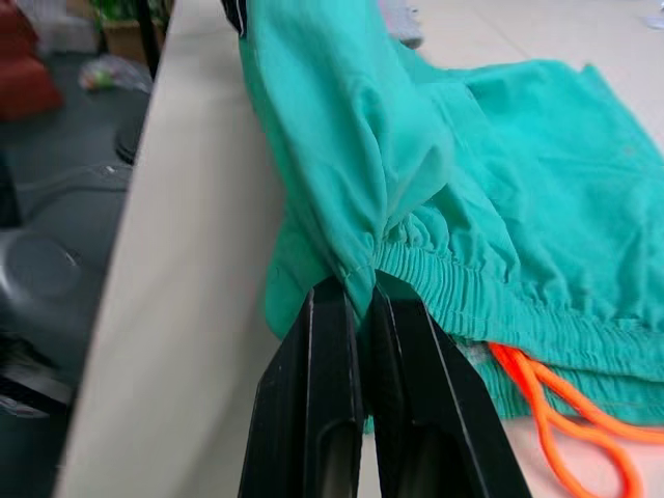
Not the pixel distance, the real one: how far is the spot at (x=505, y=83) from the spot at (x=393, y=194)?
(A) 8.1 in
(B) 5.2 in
(A) 8.1 in
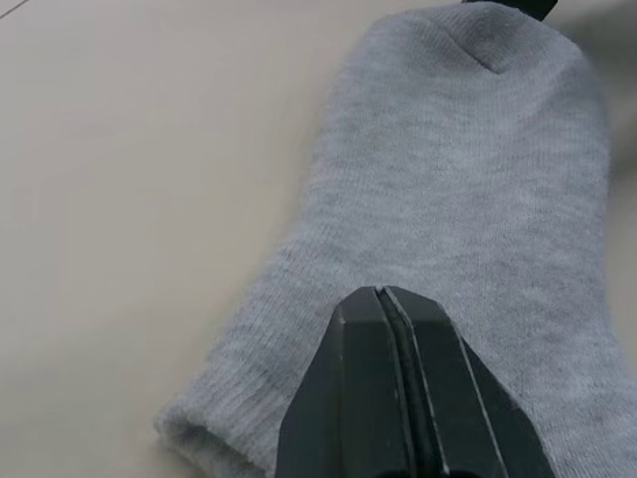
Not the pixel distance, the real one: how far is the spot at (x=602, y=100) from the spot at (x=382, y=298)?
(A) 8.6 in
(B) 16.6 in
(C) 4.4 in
(C) 4.4 in
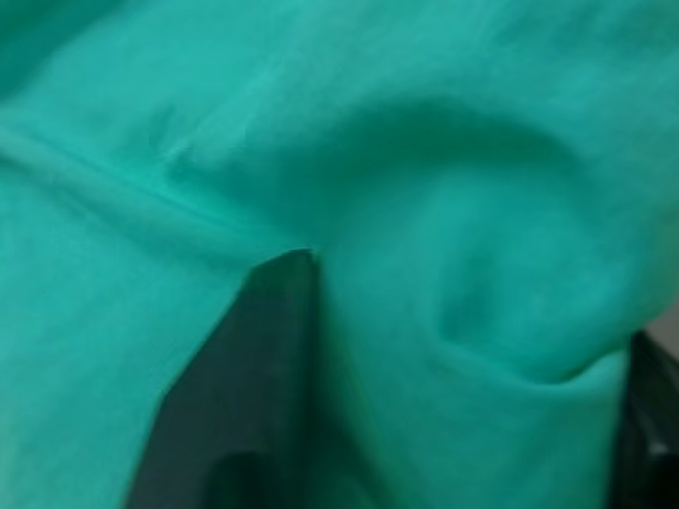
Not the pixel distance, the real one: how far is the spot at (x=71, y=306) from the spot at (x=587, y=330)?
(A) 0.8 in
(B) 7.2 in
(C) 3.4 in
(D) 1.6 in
(C) 3.4 in
